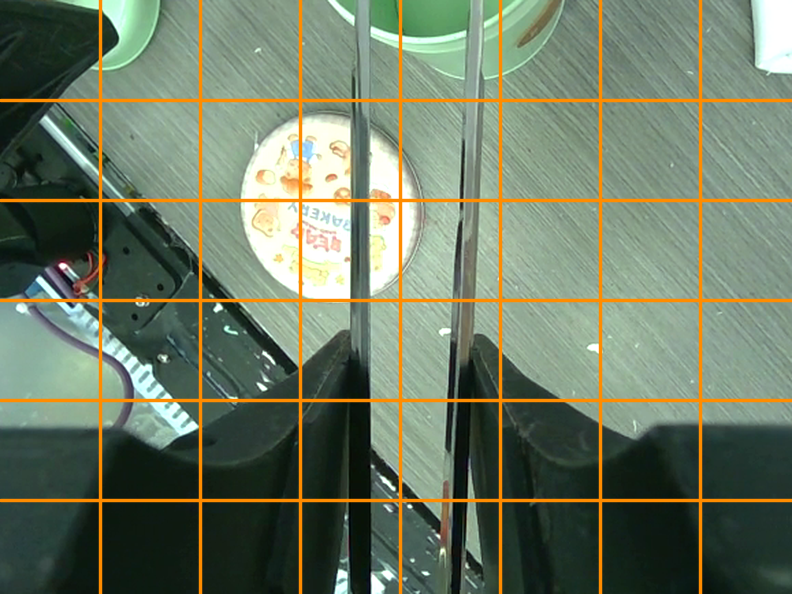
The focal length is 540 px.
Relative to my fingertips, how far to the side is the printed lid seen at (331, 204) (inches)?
Left 2.3 in.

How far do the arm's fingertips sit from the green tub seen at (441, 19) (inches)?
Roughly 10.4 in.

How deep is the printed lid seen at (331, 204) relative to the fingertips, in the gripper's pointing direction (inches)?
Roughly 7.8 in.

